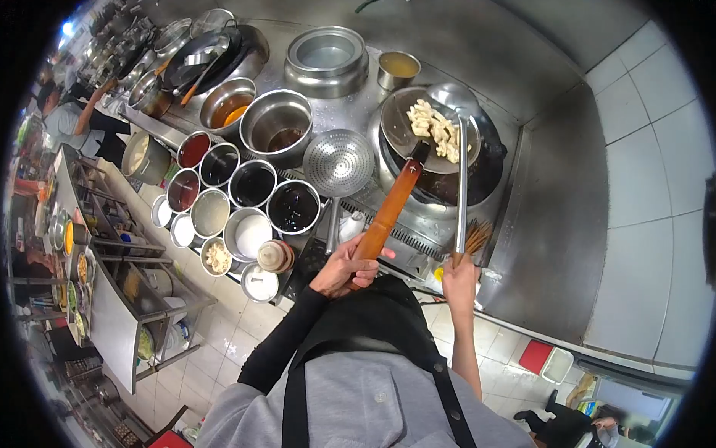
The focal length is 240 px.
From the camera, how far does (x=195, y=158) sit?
0.69 m

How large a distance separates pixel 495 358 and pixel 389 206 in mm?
1838

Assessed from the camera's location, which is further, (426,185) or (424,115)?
(426,185)

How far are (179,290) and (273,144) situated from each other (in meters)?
1.30

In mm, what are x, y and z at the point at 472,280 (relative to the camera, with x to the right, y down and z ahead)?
(220, 107, 407)

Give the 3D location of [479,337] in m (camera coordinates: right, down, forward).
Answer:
(0.936, 0.867, 1.479)

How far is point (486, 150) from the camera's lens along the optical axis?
0.74 metres

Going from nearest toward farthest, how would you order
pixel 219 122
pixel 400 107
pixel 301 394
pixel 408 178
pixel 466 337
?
pixel 301 394
pixel 466 337
pixel 408 178
pixel 400 107
pixel 219 122

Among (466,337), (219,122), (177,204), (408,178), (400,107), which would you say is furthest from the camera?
(219,122)

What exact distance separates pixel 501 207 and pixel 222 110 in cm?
119.7

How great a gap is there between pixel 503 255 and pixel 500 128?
24.82 inches

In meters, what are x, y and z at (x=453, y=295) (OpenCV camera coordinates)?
(0.182, 0.136, 0.409)

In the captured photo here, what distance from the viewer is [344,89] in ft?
2.89

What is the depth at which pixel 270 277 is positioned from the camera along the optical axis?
2.181 feet

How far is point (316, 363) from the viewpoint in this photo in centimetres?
26.3

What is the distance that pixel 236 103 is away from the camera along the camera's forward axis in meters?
0.76

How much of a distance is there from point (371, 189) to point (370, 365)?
675 mm

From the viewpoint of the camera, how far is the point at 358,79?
87.3 cm

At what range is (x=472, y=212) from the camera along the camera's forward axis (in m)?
0.84

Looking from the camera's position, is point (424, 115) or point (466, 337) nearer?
point (466, 337)

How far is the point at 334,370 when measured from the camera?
24.6cm

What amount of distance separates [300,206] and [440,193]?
17.47 inches

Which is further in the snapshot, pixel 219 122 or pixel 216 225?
pixel 219 122
